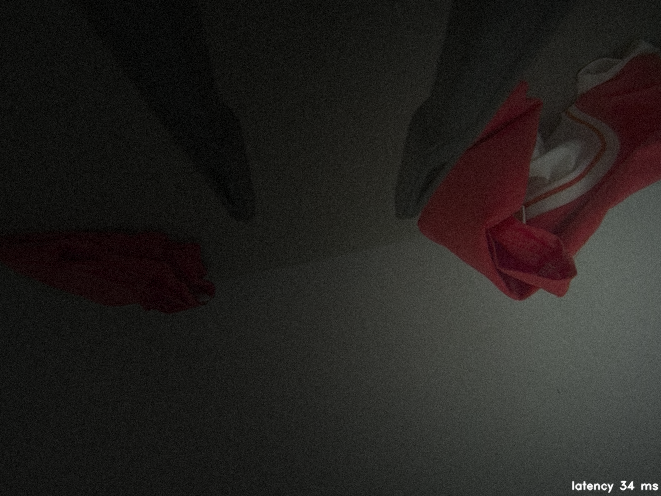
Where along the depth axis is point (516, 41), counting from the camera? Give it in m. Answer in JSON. {"result_m": 0.057}
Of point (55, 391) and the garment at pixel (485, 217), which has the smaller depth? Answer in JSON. {"result": "garment at pixel (485, 217)"}
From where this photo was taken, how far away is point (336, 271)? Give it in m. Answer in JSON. {"result_m": 0.651}
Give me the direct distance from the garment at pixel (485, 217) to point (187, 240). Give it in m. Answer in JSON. {"result_m": 0.273}
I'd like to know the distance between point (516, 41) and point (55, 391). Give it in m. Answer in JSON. {"result_m": 0.761}
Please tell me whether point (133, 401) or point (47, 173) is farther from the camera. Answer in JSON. {"result": "point (133, 401)"}
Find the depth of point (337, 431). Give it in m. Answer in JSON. {"result_m": 0.561}
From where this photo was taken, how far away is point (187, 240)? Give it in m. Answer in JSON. {"result_m": 0.350}
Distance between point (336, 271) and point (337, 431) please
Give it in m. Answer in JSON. {"result_m": 0.254}
